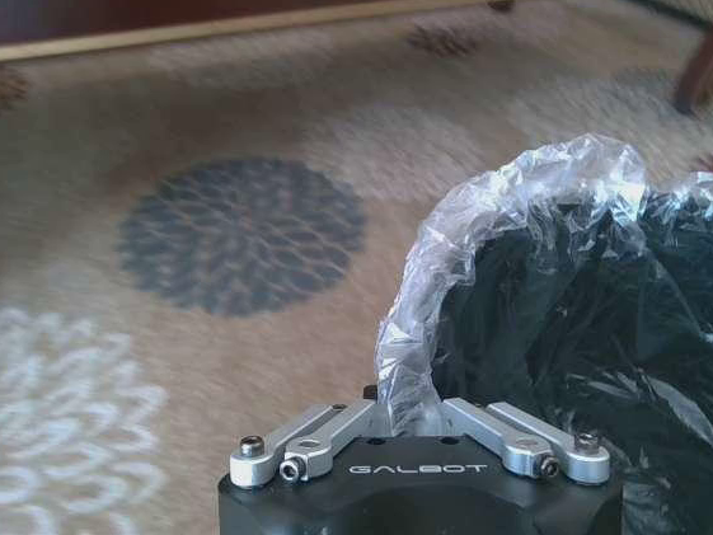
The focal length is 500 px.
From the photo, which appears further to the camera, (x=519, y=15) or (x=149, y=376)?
(x=519, y=15)

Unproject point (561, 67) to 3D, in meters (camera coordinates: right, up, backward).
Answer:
(0.528, 0.514, -1.277)

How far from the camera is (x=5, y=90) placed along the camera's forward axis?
3.490ft

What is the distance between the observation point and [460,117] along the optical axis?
1063 mm

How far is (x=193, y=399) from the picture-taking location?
574 mm

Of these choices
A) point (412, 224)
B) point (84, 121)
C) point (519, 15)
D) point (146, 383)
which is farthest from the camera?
point (519, 15)

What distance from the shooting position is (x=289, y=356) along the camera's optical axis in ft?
2.036

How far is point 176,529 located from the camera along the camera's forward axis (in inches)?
18.71

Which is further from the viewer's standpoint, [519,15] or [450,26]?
[519,15]

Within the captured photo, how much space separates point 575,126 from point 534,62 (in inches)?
12.64

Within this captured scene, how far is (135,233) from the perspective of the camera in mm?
770

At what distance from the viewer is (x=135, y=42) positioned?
0.513 m

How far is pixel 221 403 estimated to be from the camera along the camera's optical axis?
1.877ft

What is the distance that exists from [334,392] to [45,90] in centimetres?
94.3

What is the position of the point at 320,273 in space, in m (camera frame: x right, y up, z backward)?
(-0.050, -0.009, -0.723)

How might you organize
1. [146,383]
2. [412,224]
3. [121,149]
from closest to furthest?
[146,383] < [412,224] < [121,149]

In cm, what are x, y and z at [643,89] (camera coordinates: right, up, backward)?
(70.7, 43.8, -120.8)

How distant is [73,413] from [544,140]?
93.0 centimetres

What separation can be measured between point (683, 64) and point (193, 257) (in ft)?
4.540

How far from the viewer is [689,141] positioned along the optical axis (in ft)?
3.416

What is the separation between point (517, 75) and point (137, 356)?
42.28 inches

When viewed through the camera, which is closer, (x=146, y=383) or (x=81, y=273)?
(x=146, y=383)

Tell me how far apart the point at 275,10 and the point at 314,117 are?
1.598ft
